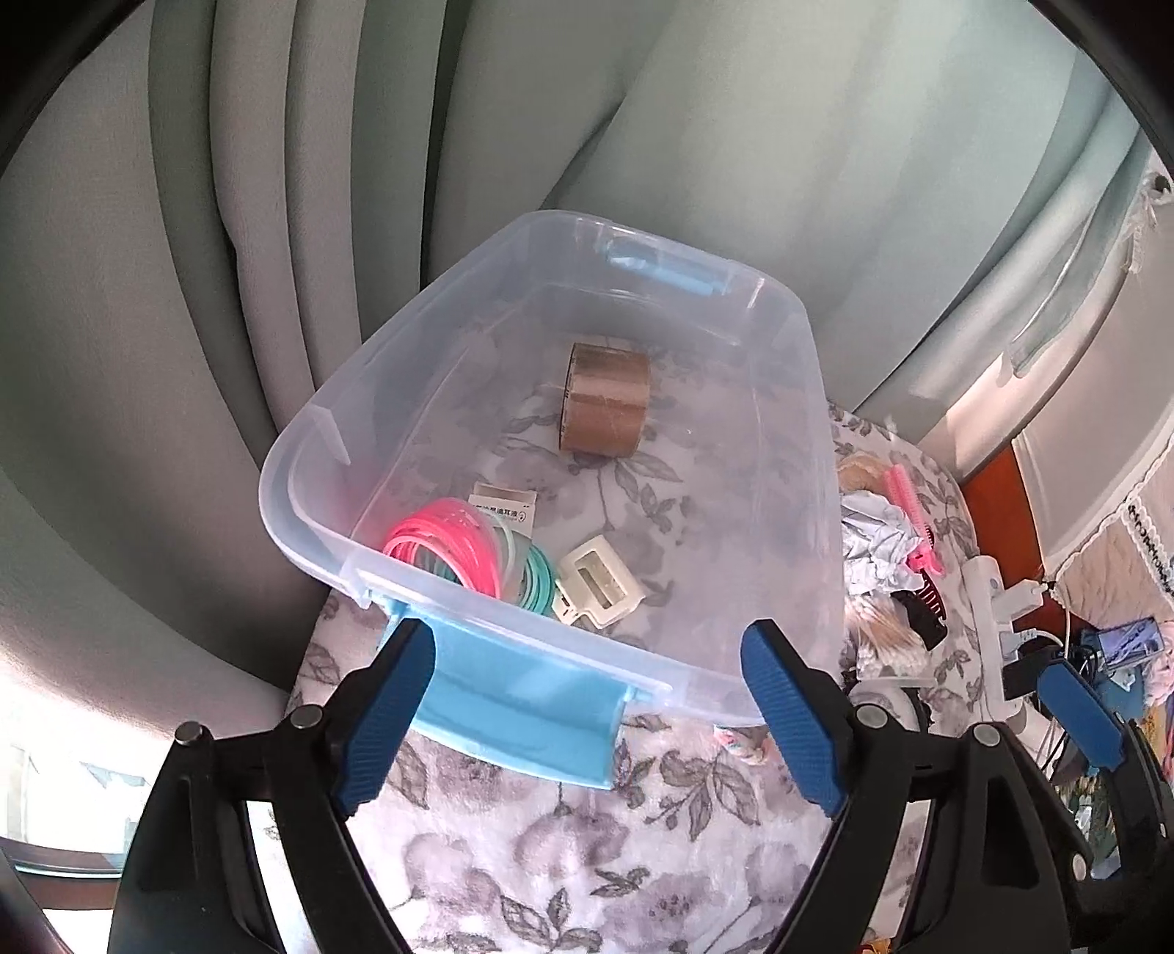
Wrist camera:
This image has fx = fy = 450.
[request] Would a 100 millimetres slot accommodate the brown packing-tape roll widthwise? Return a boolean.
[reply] true
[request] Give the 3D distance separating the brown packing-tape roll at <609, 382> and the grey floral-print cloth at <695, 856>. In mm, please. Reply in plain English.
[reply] Somewhere around 318 millimetres.
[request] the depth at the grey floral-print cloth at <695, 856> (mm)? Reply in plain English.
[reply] The depth is 207 millimetres.
